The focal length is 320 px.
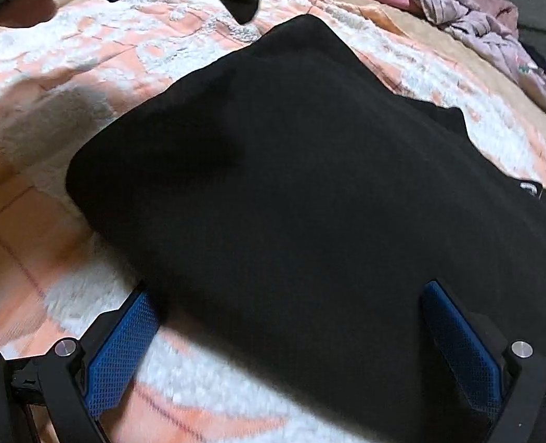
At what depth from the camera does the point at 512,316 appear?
12.5 cm

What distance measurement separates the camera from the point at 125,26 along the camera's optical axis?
0.704 ft

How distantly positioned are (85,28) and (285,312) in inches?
11.08

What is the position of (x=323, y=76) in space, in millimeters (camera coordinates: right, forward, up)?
(30, 176, 87)

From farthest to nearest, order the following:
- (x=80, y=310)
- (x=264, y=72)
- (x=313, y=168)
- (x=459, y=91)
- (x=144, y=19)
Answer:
(x=459, y=91), (x=144, y=19), (x=264, y=72), (x=313, y=168), (x=80, y=310)

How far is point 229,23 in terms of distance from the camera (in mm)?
237

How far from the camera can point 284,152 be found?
0.130 metres

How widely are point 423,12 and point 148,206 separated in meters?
0.955

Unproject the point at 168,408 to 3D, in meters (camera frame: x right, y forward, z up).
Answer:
(-0.035, 0.087, -0.062)

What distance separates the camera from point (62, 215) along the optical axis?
0.378 feet

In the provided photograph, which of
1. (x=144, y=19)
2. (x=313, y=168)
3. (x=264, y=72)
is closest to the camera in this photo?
(x=313, y=168)

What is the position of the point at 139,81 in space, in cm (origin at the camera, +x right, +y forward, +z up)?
(-8.3, 16.8, 8.2)

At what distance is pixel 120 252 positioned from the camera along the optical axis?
0.107 metres

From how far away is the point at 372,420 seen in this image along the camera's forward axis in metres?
0.094

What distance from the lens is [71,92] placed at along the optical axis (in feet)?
0.491

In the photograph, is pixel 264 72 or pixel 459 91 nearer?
pixel 264 72

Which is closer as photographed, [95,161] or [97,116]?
[95,161]

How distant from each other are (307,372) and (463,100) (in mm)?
365

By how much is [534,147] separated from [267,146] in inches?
17.55

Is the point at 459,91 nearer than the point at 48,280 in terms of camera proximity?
No

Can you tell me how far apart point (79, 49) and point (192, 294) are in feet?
0.701

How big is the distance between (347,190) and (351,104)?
6.5 centimetres

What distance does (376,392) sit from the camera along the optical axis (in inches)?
3.72
